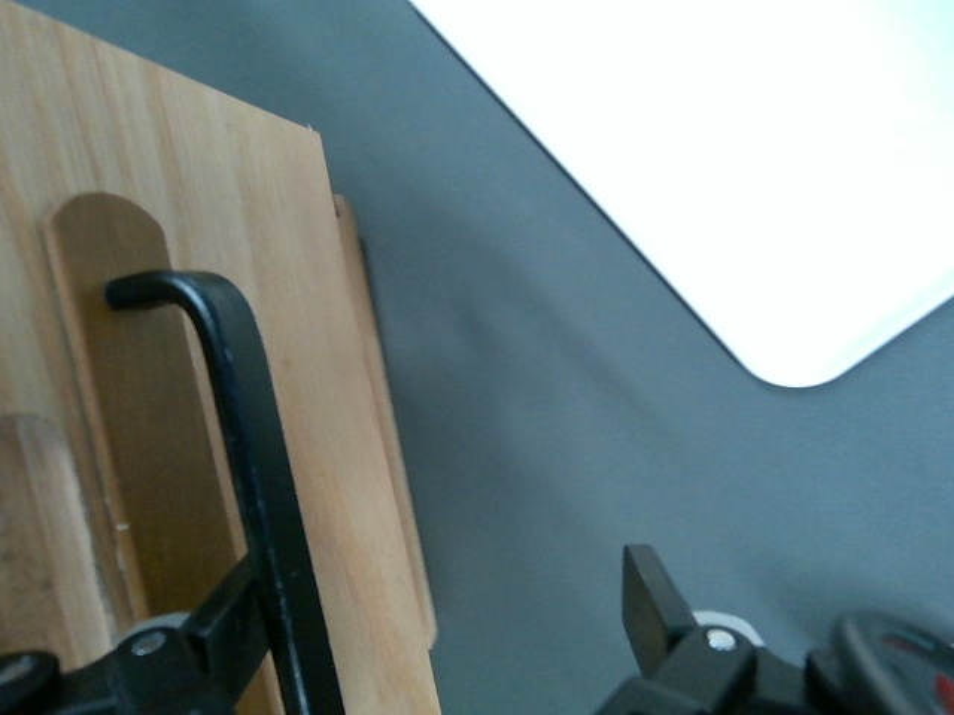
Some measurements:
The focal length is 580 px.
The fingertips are 238 millimeters off the table.
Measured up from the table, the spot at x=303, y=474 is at 219 millimeters.
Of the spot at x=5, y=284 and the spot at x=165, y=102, the spot at x=5, y=284 is higher.
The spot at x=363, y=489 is 189 millimeters above the table.
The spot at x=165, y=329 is 260 millimeters above the table.
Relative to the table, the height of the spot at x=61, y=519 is 289 millimeters.
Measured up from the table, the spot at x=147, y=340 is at 266 millimeters.
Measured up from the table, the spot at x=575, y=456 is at 0 millimeters.
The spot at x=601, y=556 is 0 millimeters above the table.
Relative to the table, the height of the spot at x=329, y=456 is 203 millimeters.
